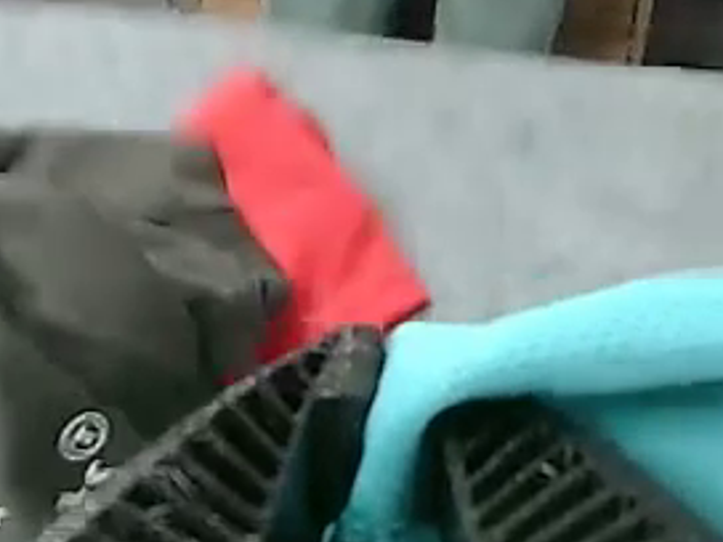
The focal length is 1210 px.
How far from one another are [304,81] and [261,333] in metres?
0.154

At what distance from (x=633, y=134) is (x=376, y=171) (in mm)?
111

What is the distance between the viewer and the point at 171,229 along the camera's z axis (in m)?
0.404

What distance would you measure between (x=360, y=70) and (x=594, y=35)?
89.4 cm

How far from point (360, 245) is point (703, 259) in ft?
0.437

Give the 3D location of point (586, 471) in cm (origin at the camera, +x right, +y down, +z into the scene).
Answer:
(1.9, 1.7, 10.6)

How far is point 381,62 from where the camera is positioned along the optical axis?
1.745 ft

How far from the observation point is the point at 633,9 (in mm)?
1323

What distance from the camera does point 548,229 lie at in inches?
18.51

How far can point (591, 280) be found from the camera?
0.455 metres

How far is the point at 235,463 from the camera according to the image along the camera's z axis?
0.109m

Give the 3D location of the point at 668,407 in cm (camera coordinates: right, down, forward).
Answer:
(3.4, 1.5, 13.3)

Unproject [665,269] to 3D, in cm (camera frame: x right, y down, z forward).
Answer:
(11.6, 0.0, 45.8)

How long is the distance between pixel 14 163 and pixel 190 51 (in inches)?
5.76

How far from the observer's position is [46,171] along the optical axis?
0.407 metres

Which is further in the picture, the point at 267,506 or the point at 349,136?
the point at 349,136

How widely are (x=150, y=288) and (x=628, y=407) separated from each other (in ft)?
0.809

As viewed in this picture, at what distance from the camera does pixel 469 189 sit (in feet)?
1.587

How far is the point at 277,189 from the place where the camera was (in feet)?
1.462

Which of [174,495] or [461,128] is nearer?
[174,495]
